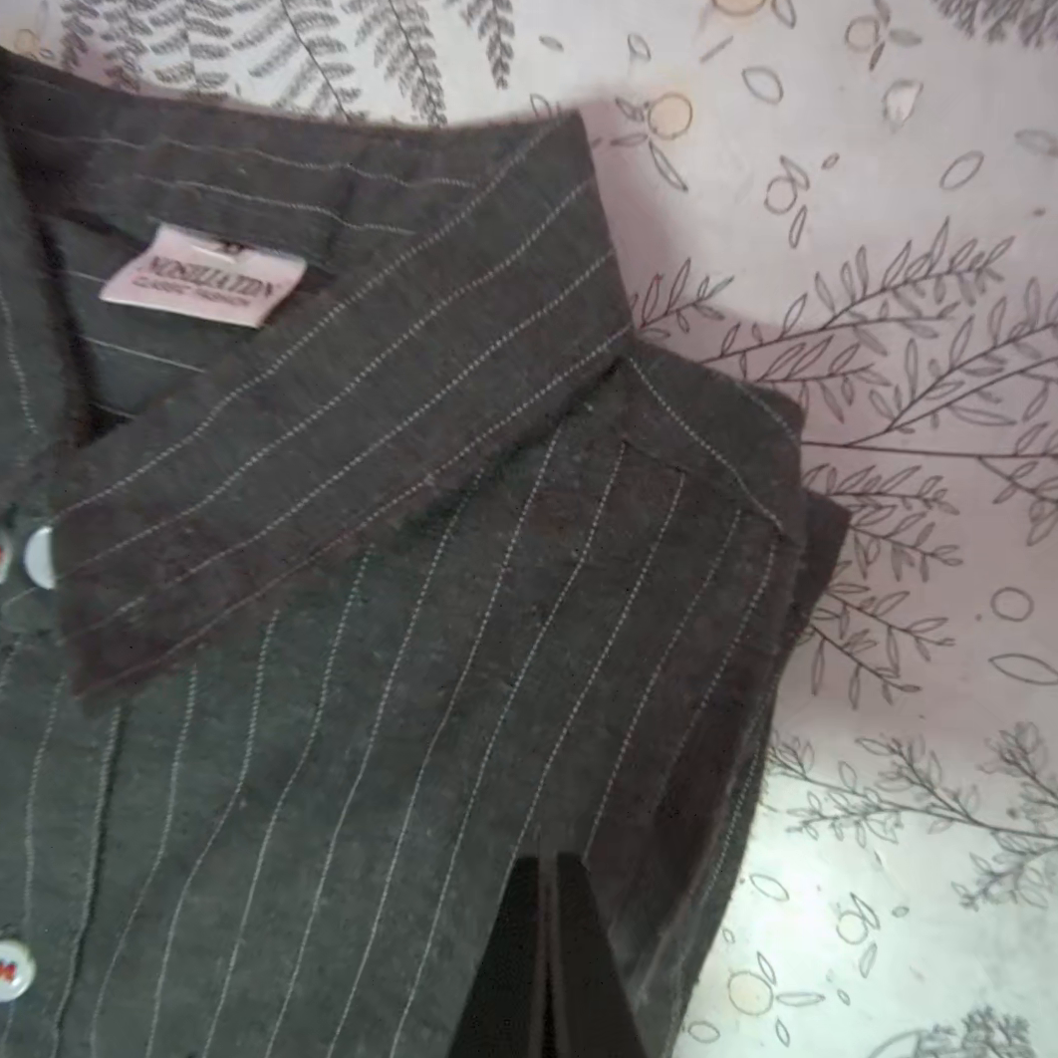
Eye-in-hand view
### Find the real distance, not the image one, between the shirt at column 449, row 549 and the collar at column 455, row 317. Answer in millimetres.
40 mm.

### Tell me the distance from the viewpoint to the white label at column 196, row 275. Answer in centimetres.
13.8 cm.

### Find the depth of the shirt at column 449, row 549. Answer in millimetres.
125 mm.

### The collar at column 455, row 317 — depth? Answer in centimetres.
12.1 cm.

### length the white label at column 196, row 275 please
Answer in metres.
0.035 m.

